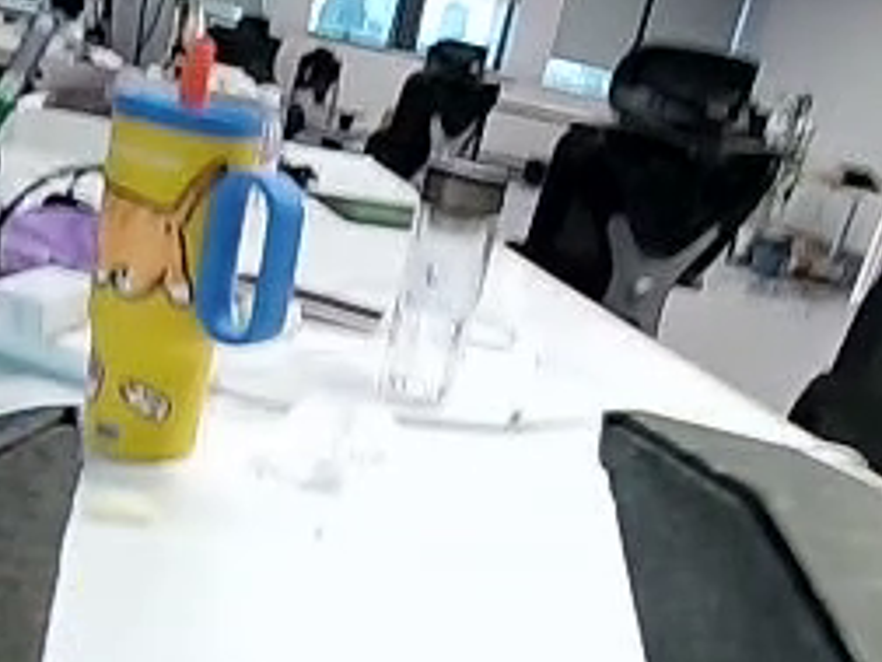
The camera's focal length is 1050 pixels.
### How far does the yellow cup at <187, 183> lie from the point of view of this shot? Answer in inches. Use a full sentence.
From where the picture was taken, the yellow cup at <187, 183> is about 22.2 in away.

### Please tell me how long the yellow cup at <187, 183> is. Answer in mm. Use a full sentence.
The object referred to as the yellow cup at <187, 183> is roughly 207 mm long.

